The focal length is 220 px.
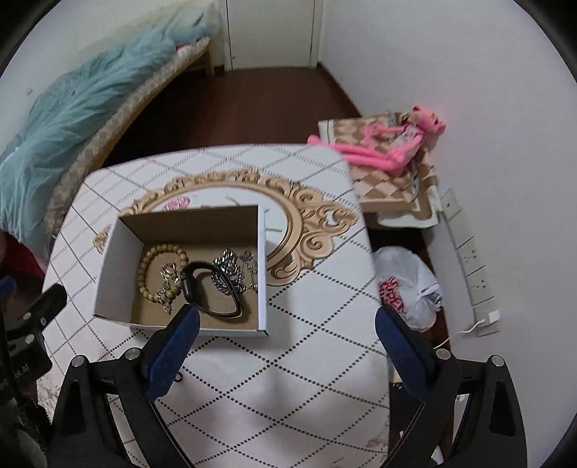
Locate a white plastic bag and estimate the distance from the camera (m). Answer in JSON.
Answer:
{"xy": [408, 284], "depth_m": 0.541}

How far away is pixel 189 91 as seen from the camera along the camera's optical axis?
1469 mm

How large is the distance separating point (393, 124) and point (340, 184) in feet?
2.09

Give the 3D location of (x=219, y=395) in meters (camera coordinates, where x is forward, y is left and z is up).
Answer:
(0.190, 0.072, -0.162)

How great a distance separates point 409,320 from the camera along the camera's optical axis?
1.719 feet

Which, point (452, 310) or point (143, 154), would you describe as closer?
point (452, 310)

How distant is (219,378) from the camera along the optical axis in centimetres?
20.0

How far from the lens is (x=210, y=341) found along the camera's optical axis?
0.22 meters

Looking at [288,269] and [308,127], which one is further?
[308,127]

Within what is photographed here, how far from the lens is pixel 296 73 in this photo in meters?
1.65

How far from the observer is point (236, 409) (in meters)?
0.18

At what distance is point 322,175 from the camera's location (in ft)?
1.10

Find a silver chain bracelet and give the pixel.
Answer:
[231,270]

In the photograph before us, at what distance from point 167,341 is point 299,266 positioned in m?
0.20

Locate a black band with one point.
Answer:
(213, 292)

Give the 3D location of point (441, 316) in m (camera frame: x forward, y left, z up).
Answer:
(0.588, -0.521, -0.243)

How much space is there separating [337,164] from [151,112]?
5.788 ft

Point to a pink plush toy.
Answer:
[390, 144]

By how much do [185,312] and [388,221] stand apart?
636 millimetres

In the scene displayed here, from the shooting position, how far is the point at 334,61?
133.2cm

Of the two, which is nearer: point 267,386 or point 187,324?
point 187,324

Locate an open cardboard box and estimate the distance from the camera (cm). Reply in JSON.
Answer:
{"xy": [115, 259], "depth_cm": 20.2}

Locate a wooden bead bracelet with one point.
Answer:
[148,266]
